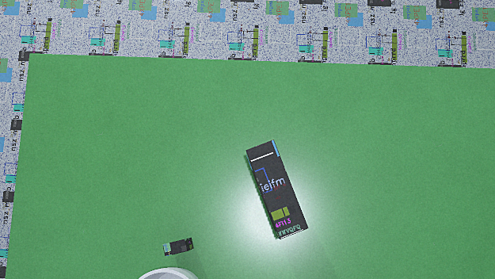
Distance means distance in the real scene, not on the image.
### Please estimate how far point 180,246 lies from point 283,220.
12.6 cm

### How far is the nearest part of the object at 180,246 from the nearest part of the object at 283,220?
10.4 cm

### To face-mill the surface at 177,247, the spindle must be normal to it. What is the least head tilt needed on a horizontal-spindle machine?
90 degrees

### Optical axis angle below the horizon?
82 degrees

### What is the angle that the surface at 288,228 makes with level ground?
0 degrees

